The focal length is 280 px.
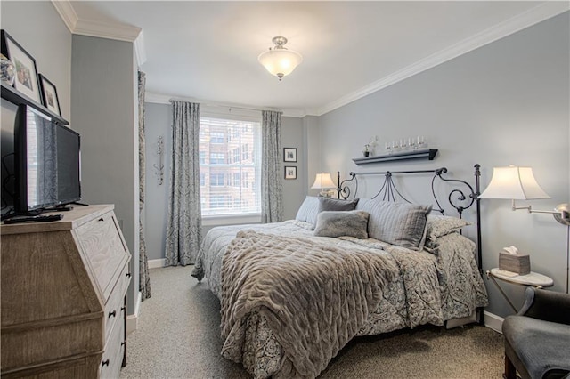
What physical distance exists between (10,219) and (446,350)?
270 cm

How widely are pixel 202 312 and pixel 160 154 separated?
102 inches

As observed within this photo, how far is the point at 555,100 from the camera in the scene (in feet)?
6.91

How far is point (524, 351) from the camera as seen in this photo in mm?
1473

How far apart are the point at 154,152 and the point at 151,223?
1090mm

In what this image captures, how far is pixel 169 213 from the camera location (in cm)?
429

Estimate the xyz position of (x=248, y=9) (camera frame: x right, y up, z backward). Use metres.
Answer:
(-0.28, 1.38, -2.16)

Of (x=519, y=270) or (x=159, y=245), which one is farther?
(x=159, y=245)

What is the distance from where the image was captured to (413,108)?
10.7 feet

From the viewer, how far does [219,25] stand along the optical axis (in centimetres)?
238

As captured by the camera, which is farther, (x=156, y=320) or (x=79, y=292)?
(x=156, y=320)

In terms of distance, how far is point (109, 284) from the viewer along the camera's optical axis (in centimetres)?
126

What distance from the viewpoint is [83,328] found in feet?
3.37

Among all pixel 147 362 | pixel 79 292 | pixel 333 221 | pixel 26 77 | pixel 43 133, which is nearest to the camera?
pixel 79 292

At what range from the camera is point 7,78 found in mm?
1274

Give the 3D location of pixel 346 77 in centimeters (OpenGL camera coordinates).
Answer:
(80, 144, -362)

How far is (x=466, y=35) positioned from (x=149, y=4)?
2.70 m

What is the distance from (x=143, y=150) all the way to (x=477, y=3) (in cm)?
327

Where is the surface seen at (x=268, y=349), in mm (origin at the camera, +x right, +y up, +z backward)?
(-93, -902, -1589)

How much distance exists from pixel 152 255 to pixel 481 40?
480 cm

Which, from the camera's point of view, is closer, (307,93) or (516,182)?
(516,182)

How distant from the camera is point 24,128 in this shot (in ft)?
3.67

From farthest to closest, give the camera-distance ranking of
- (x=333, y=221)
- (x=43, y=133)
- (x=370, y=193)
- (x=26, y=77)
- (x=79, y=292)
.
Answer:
(x=370, y=193) > (x=333, y=221) > (x=26, y=77) > (x=43, y=133) > (x=79, y=292)
